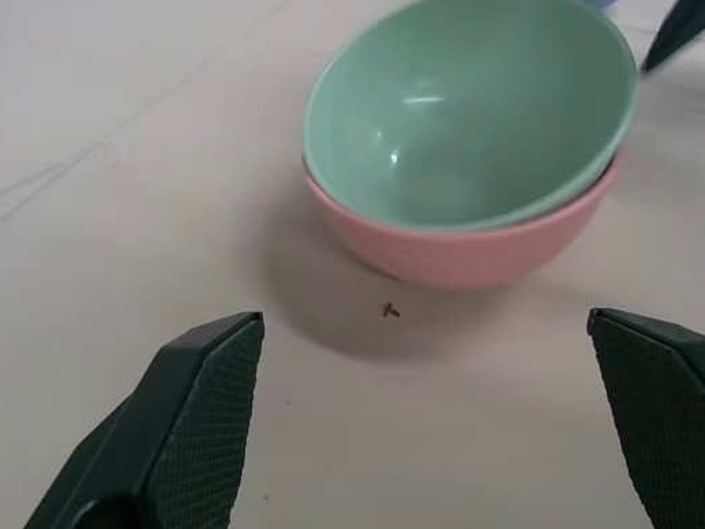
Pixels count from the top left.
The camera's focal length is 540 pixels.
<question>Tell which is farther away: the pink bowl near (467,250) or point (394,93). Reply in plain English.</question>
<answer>In this photo, of the pink bowl near (467,250) and point (394,93), the more distant one is point (394,93).</answer>
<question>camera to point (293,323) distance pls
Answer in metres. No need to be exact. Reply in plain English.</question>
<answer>Point (293,323) lies at roughly 0.23 metres from the camera.</answer>
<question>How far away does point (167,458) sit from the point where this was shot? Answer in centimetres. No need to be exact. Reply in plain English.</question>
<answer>From the lens, point (167,458) is about 6 centimetres away.</answer>
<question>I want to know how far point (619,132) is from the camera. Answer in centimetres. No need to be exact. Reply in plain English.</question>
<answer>The z-distance from the camera to point (619,132) is 18 centimetres.</answer>
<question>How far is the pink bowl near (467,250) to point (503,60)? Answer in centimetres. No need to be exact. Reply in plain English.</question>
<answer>The actual distance between the pink bowl near (467,250) and point (503,60) is close to 12 centimetres.</answer>
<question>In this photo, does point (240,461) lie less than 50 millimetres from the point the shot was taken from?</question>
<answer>No.</answer>
